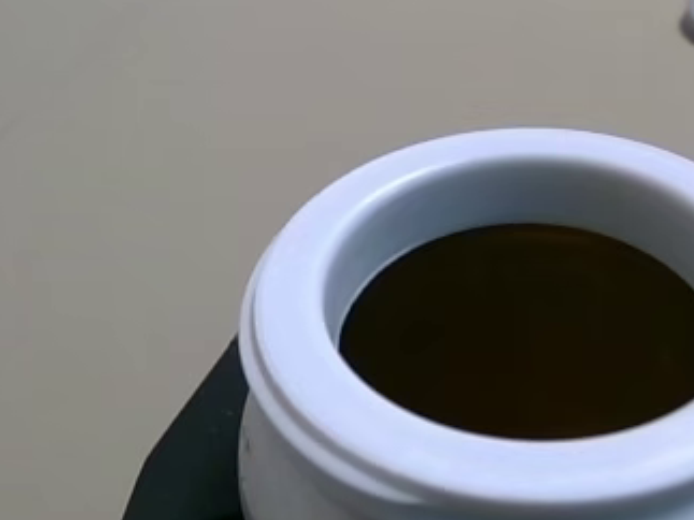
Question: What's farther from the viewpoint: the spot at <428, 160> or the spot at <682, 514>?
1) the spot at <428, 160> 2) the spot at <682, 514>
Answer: 1)

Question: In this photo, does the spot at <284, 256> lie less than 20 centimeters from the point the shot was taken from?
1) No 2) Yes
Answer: 2)

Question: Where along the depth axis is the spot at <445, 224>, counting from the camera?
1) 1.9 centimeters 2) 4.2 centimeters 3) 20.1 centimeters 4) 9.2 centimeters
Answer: 4)

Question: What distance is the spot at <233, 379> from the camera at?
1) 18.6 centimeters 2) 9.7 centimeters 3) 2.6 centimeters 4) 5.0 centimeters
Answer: 2)

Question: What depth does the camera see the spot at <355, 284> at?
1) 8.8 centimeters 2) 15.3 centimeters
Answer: 1)

